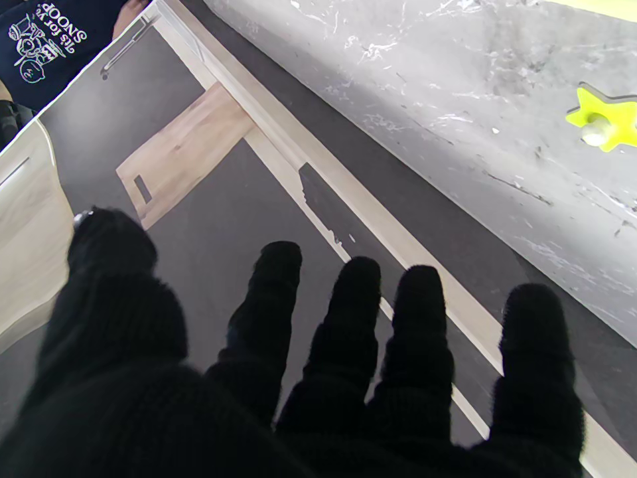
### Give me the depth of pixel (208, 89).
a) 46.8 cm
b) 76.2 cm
b

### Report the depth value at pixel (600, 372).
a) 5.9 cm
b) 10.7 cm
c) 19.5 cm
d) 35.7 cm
d

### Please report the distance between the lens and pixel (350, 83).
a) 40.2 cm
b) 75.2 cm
a

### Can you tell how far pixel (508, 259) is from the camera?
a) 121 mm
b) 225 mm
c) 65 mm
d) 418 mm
d

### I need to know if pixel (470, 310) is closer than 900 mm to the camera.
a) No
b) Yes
b

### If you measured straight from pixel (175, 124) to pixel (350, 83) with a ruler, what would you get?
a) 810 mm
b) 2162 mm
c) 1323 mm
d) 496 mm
d

